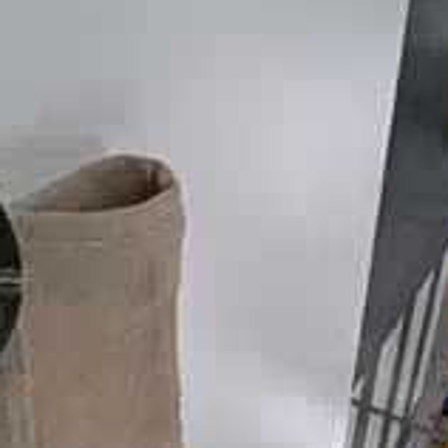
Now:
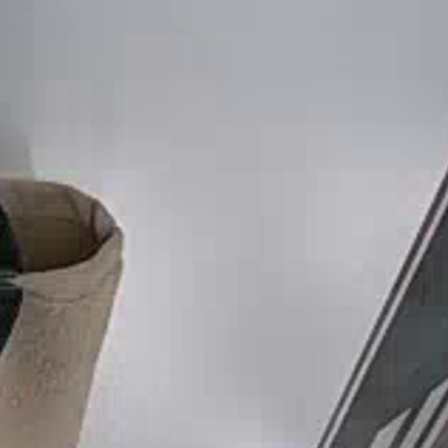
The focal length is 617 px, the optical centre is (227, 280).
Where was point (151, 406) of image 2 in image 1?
[215, 342]
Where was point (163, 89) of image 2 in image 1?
[151, 3]
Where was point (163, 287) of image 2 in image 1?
[197, 214]
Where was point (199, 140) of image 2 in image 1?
[194, 51]
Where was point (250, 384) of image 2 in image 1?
[291, 298]
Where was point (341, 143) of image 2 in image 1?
[312, 29]
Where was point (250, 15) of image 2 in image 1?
out of view
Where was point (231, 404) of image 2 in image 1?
[279, 323]
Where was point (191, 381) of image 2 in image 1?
[242, 307]
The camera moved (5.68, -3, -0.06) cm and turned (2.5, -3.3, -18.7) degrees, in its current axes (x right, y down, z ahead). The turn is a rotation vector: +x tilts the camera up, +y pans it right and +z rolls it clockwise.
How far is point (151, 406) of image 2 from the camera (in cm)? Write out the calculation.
In image 1: (215, 342)
Lens distortion: small
With the camera's turn undone = (215, 342) rotated by (-2.5, 3.3, 18.7) degrees = (226, 367)
Parallax in x = 226 - 151 = 75 px
Pixels from centre = 226 - 227 = -1 px
Depth = (focal length * move right - pixels from centre * move ahead) / parallax = (617 * 5.68 - (-1) * (-0.06)) / 75 = (3504.56 - 0.06) / 75 = 3504.5 / 75 = 46.7 cm
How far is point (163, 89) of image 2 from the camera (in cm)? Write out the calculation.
In image 1: (151, 3)
Lens distortion: small
With the camera's turn undone = (151, 3) rotated by (-2.5, 3.3, 18.7) degrees = (274, 31)
Parallax in x = 274 - 163 = 111 px
Pixels from centre = 274 - 227 = 47 px
Depth = (focal length * move right - pixels from centre * move ahead) / parallax = (617 * 5.68 - 47 * (-0.06)) / 111 = (3504.56 - (-2.82)) / 111 = 3507.38 / 111 = 31.6 cm
